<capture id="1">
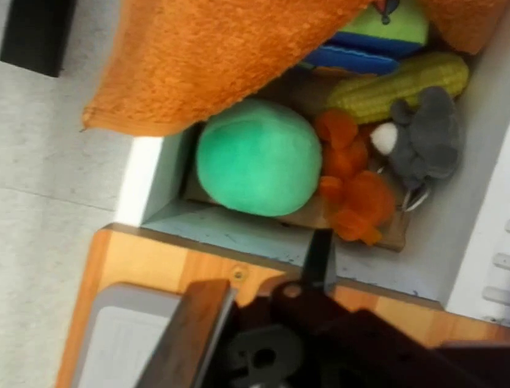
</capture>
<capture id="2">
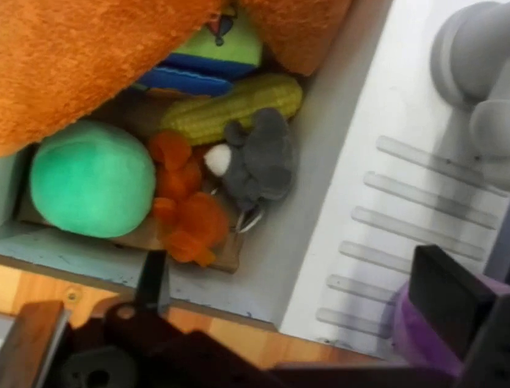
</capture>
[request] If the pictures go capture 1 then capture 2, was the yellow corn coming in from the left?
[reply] No.
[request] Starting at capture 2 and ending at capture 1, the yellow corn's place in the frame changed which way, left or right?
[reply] Right.
